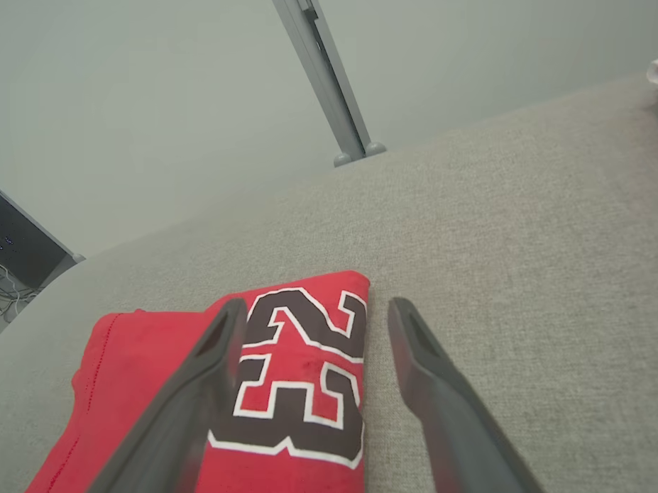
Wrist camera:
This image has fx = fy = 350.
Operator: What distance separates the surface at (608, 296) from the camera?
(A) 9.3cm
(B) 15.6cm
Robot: B
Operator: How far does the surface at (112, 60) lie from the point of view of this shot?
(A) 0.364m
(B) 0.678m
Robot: B
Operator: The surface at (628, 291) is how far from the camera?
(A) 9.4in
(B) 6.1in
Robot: B
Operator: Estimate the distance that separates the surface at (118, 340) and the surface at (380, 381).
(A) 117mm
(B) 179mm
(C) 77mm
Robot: B
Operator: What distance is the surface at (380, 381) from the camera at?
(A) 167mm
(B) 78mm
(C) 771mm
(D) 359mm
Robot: A
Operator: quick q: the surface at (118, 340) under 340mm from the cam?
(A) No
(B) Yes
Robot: B
